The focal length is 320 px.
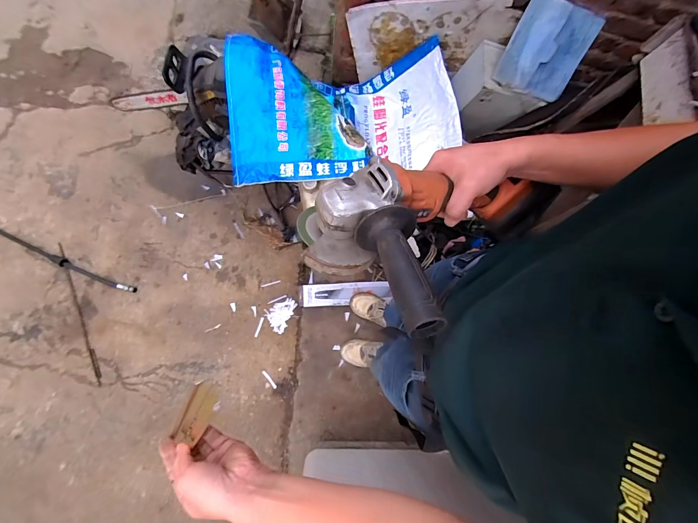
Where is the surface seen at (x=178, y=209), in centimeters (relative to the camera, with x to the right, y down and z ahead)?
(-88.3, -26.8, 166.7)

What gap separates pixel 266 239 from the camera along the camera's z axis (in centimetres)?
156.0

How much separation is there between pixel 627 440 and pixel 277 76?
1.28 m

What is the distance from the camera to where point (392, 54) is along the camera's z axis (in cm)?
127.7

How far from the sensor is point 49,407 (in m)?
1.42

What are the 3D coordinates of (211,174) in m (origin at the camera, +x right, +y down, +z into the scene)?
(-0.657, -0.418, 1.545)

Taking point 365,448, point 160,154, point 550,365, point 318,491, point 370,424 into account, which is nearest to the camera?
point 550,365

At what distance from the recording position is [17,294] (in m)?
1.53

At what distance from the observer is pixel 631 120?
0.98 metres

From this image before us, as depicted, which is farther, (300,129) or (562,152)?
(300,129)

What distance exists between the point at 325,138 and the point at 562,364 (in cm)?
101.8

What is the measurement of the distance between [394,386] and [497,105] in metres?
1.07

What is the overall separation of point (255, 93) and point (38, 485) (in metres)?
1.80

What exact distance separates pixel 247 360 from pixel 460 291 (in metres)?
1.22

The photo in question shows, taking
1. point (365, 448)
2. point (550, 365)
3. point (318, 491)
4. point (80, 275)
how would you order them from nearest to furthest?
point (550, 365)
point (318, 491)
point (365, 448)
point (80, 275)

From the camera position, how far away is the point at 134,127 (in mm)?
1778

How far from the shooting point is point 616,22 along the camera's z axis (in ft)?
3.35

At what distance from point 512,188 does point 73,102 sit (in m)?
2.36

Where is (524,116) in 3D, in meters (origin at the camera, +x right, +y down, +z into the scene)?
(0.637, -0.526, 1.173)

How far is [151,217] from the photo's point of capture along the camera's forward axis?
1.65 meters

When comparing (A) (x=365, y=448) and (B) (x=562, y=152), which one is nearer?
(B) (x=562, y=152)

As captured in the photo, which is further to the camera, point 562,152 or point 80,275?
point 80,275

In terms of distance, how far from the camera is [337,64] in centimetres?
140.1
